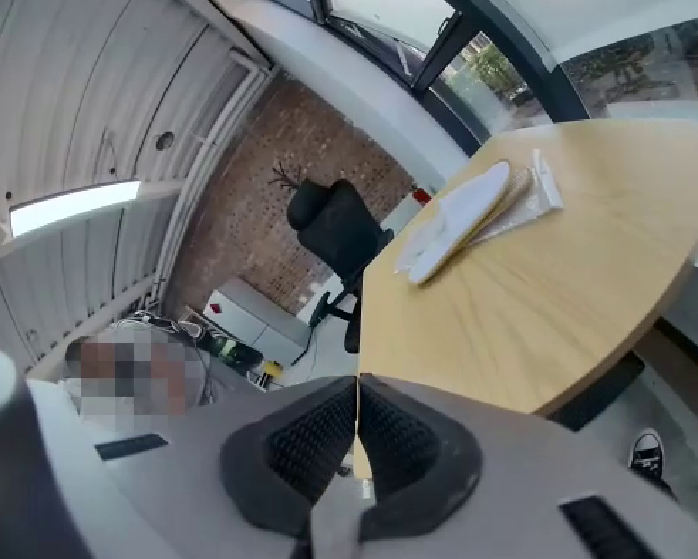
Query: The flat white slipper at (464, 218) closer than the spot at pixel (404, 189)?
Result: Yes.
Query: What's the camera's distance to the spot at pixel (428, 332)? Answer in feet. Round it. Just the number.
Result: 1
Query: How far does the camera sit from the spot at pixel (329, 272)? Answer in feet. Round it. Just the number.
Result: 10
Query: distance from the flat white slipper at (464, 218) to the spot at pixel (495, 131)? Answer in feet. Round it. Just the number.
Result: 5
